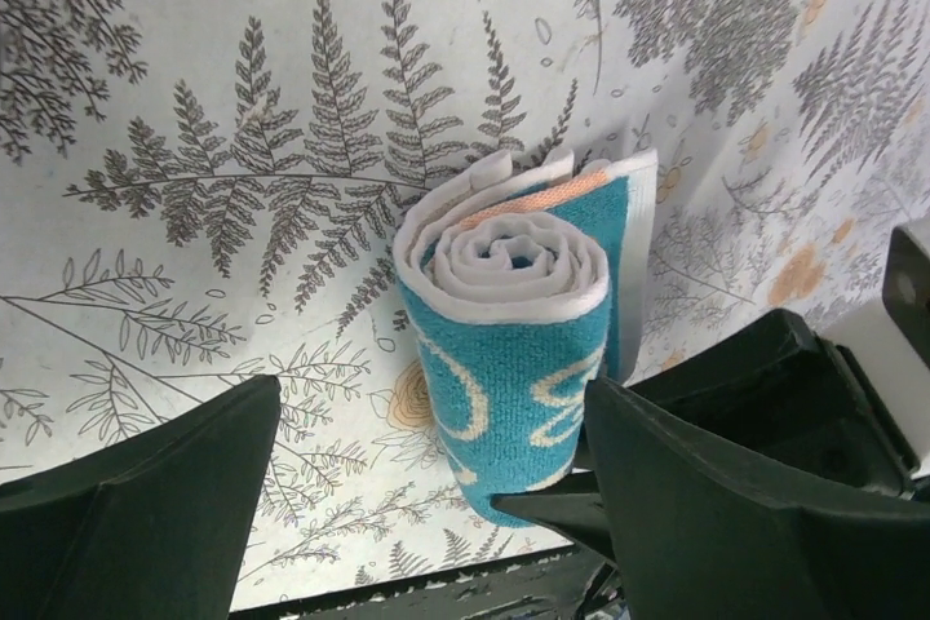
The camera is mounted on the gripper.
The lateral move that lines the hand up with the cloth @ (x=508, y=265) is 0.021 meters right.
Projected onto the approach axis, the distance from the fingertips to the cloth @ (x=508, y=265) comes to 0.028 meters.
